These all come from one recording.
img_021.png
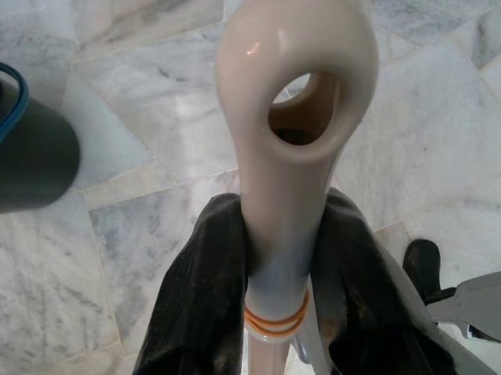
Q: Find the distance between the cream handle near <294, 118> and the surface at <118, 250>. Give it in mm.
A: Around 695 millimetres.
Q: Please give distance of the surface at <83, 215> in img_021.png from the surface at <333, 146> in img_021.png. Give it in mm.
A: Around 733 millimetres, point to point.
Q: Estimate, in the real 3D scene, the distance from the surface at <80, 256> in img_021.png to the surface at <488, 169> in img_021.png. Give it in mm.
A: Close to 880 millimetres.
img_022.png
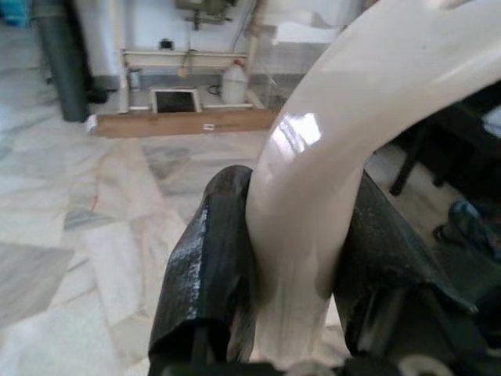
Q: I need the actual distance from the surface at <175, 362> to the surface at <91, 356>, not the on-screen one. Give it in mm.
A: Approximately 855 millimetres.
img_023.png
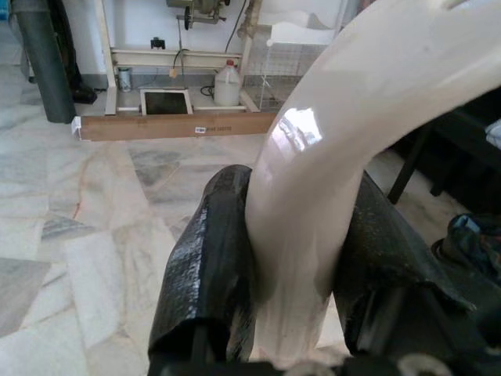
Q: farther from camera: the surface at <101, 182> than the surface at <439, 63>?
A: Yes
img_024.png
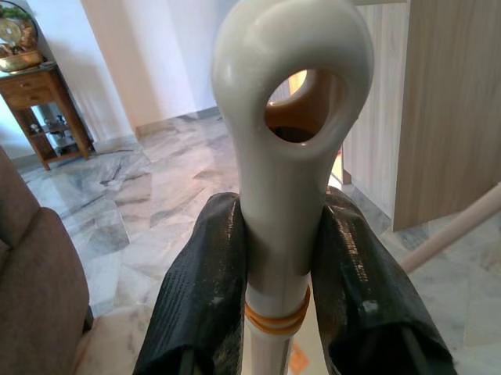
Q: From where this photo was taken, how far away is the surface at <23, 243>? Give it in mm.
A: Approximately 806 millimetres.
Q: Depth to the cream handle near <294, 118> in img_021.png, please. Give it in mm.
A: Roughly 65 millimetres.
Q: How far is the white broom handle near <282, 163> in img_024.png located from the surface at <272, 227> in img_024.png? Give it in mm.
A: I get 19 millimetres.
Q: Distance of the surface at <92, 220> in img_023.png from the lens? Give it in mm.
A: It's 1060 millimetres away.
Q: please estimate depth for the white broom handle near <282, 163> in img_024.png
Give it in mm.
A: Close to 63 millimetres.
